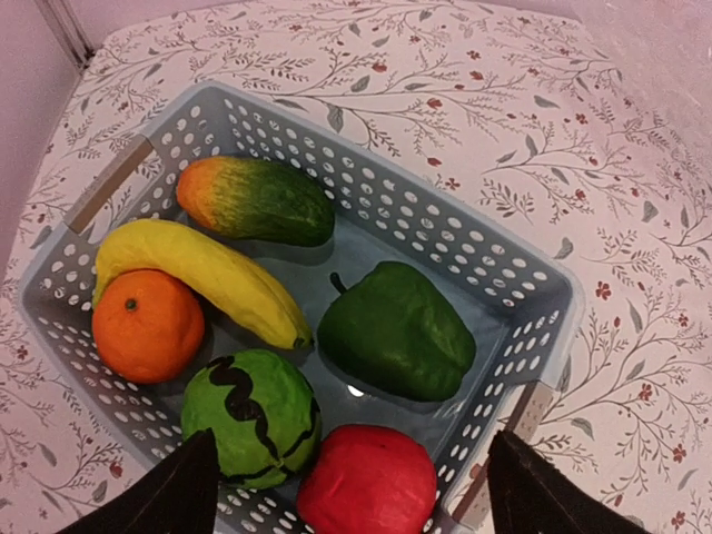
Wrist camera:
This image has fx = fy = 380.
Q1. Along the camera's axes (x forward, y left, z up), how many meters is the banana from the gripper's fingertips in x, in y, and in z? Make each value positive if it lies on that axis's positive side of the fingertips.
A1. (0.110, 0.086, 0.045)

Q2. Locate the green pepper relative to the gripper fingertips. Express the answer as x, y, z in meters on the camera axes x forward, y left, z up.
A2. (0.100, -0.022, 0.017)

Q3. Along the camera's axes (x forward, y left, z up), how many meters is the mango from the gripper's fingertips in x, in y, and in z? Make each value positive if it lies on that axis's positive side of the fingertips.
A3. (0.143, 0.064, 0.091)

